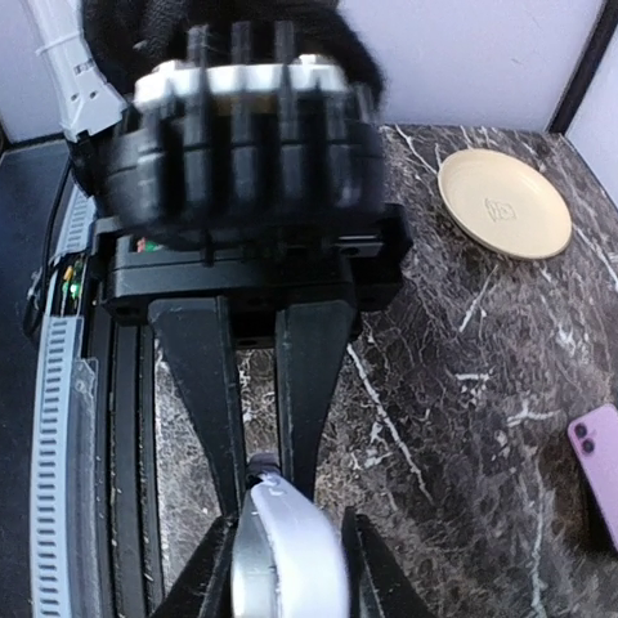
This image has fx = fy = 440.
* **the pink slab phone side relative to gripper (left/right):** right
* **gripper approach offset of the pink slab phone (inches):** 6.9
